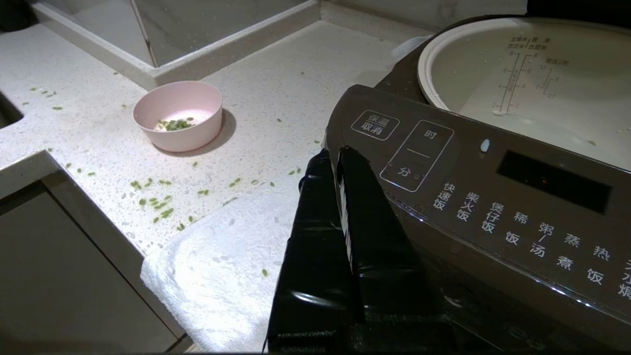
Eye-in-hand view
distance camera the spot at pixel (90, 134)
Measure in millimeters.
Around 486 millimeters
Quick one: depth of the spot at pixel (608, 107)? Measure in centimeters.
Around 33.7 centimeters
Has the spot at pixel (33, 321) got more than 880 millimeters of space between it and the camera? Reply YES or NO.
NO
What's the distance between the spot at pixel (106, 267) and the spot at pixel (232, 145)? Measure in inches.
Around 16.7 inches
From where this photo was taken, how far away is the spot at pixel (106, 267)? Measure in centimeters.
Around 66.9 centimeters
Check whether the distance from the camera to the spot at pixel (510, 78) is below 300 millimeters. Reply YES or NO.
NO
